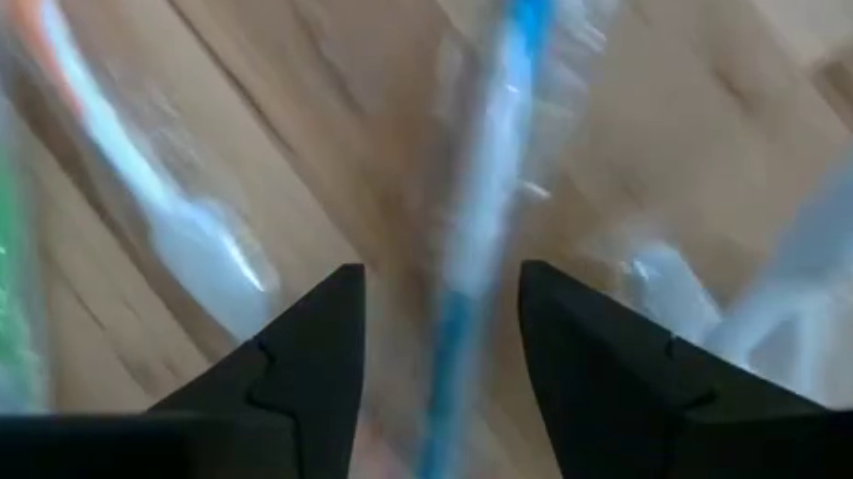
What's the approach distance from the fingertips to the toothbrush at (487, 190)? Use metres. Approx. 0.011 metres.
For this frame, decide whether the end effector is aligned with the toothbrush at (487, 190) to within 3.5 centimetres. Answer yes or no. yes
